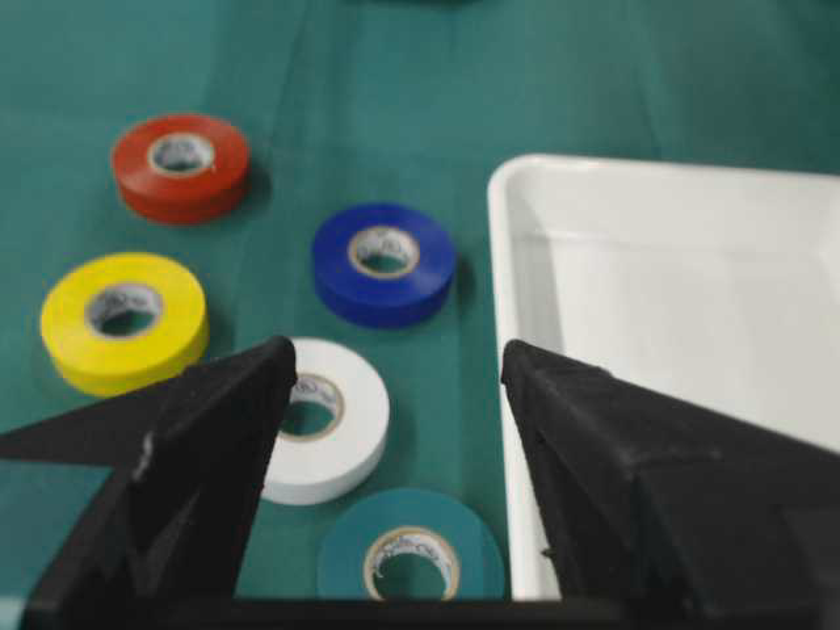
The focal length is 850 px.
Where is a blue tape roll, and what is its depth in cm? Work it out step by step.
Location: (372, 298)
Edge pixels: (313, 265), (454, 265)
Size in pixels = 454 - 313 = 141 px
Actual size: about 7.2 cm
Distance = focal length * actual size / size in pixels = 850 * 7.2 / 141 = 43.4 cm
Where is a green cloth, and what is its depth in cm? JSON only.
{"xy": [362, 99], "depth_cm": 55.4}
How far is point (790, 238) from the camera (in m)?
0.484
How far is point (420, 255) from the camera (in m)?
0.439
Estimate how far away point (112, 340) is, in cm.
38.8
